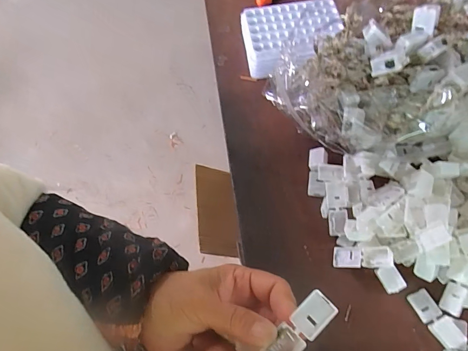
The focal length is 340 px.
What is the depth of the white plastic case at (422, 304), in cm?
32.0
